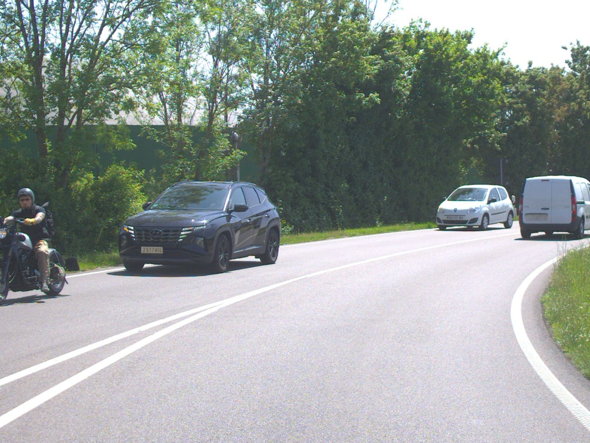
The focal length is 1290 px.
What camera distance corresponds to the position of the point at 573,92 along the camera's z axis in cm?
5910

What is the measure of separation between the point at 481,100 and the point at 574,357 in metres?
39.6

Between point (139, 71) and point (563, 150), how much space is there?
3375 centimetres

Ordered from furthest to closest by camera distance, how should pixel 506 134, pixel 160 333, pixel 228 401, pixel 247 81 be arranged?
pixel 506 134
pixel 247 81
pixel 160 333
pixel 228 401

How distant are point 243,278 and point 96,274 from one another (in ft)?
8.37

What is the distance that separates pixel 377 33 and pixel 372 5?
4.38m

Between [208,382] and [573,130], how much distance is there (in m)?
52.6

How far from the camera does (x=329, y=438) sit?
792cm

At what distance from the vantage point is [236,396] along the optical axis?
953cm

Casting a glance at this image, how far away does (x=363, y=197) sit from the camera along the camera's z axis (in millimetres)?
42813

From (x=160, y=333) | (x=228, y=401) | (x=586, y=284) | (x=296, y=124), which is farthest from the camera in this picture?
(x=296, y=124)

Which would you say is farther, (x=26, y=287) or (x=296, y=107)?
(x=296, y=107)

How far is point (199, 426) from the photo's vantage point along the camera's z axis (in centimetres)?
832

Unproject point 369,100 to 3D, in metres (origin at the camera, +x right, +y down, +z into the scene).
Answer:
(2.42, -3.93, 41.86)

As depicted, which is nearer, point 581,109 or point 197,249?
point 197,249

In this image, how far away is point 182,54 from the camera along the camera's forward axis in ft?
102

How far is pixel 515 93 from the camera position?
56233mm

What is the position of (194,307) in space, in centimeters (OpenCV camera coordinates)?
(-127, 107, 1618)

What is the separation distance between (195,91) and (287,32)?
15.8ft

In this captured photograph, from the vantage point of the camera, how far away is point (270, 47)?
3547cm

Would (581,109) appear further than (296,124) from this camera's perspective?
Yes

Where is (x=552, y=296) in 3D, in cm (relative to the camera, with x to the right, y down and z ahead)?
(352, 102, 1756)

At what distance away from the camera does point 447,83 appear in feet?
152
